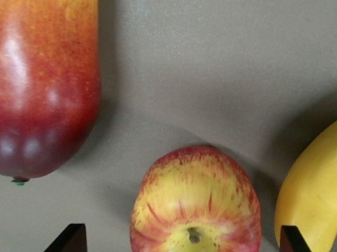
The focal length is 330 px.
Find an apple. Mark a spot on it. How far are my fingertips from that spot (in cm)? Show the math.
Where the fingertips would meet: at (183, 243), depth ≈ 16.4 cm
Apple: at (195, 221), depth ≈ 15.3 cm
Ahead = object depth - fingertip depth = 15.3 - 16.4 = -1.1 cm
Right of the fingertips ≈ 0.6 cm
Down from the fingertips ≈ -1.4 cm
Distance = √(ahead² + right² + down²) = √((-1.1)² + 0.6² + (-1.4)²) = 1.9 cm
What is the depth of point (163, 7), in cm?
19.8
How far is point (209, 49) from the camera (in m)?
0.20
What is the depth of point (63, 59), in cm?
15.8
